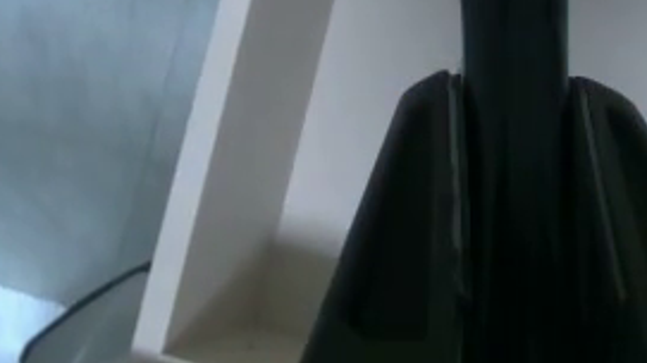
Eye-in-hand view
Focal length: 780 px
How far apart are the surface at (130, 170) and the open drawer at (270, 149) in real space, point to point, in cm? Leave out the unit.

61

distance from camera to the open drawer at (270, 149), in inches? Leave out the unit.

21

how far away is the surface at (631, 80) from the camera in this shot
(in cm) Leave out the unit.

52

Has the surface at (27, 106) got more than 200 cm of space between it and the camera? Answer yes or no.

No.

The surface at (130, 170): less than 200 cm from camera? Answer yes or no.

Yes.

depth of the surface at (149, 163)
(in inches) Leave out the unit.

43

